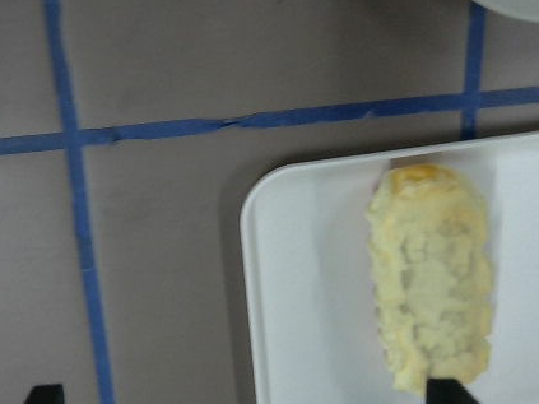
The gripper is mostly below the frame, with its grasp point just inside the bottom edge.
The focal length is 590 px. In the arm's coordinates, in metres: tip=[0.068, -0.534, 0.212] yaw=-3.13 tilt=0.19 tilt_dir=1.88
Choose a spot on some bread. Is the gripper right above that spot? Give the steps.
Bread: at (426, 212)
Going straight down, the gripper lands at: (198, 185)
Offset right in the picture ≈ 0.126 m
Offset up in the picture ≈ -0.009 m
Picture right, in the arm's axes = (cos(yaw), sin(yaw)) = (cos(-3.13), sin(-3.13)) = (-1.000, -0.012)
Picture up, in the arm's axes = (-sin(yaw), cos(yaw)) = (0.012, -1.000)
Move = offset right × picture right + offset up × picture up = 0.126 × (-1.000, -0.012) + (-0.009) × (0.012, -1.000) = (-0.126, 0.007) m
Goal = tip + move = (0.068, -0.534) + (-0.126, 0.007) = (-0.058, -0.527) m
Length of the move = √((-0.126)² + 0.007²) = 0.126 m
Lined up (within 0.02 m)? 0.126 ≥ 0.02, so no
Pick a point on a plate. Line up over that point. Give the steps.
Plate: at (329, 403)
Going straight down, the gripper lands at: (198, 185)
Offset right in the picture ≈ 0.089 m
Offset up in the picture ≈ -0.165 m
Picture right, in the arm's axes = (cos(yaw), sin(yaw)) = (cos(-3.13), sin(-3.13)) = (-1.000, -0.012)
Picture up, in the arm's axes = (-sin(yaw), cos(yaw)) = (0.012, -1.000)
Move = offset right × picture right + offset up × picture up = 0.089 × (-1.000, -0.012) + (-0.165) × (0.012, -1.000) = (-0.091, 0.164) m
Goal = tip + move = (0.068, -0.534) + (-0.091, 0.164) = (-0.023, -0.370) m
Length of the move = √((-0.091)² + 0.164²) = 0.188 m
Lined up to begin with (within 0.02 m)? 0.188 ≥ 0.02, so no
